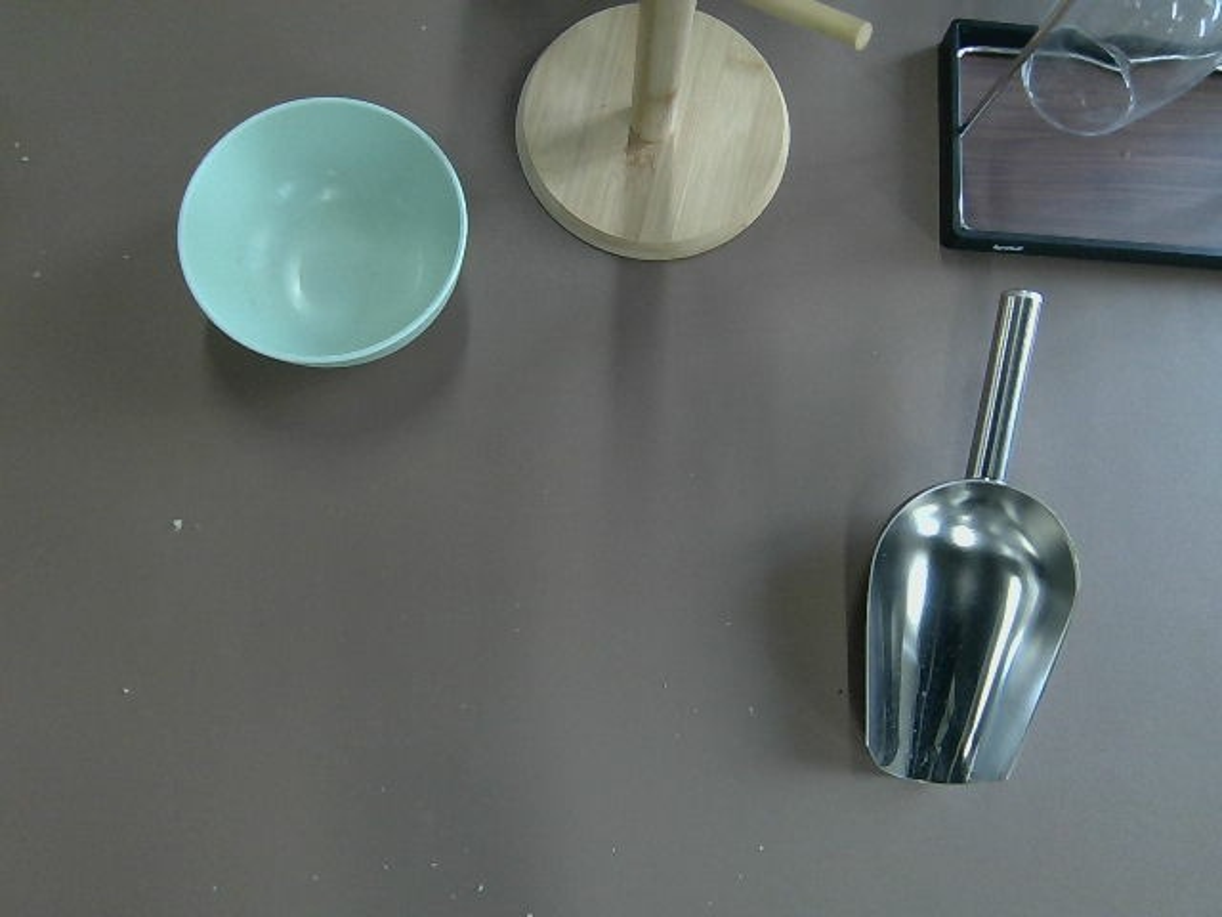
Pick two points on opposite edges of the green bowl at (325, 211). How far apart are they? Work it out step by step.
Real span: about 13.4 cm
Edge pixels: (180, 211), (463, 251)
Span in the image = sqrt((463 - 180)^2 + (251 - 211)^2) = 286 px
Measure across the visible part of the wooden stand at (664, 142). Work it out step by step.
Real span: about 14.7 cm
Edge pixels: (559, 37), (746, 224)
Span in the image = sqrt((746 - 559)^2 + (224 - 37)^2) = 264 px
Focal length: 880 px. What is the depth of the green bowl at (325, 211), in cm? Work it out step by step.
Depth = focal length * real span / span in the image = 880 * 13.4 / 286 = 41.2 cm
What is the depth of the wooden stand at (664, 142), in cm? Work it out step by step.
Depth = focal length * real span / span in the image = 880 * 14.7 / 264 = 49.0 cm
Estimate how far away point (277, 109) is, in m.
0.423
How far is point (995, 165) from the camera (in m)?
0.491
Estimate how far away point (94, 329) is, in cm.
45.9
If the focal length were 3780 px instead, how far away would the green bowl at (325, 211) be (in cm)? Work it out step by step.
Depth = focal length * real span / span in the image = 3780 * 13.4 / 286 = 177.1 cm
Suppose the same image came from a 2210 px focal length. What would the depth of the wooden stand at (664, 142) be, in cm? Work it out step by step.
Depth = focal length * real span / span in the image = 2210 * 14.7 / 264 = 123.1 cm
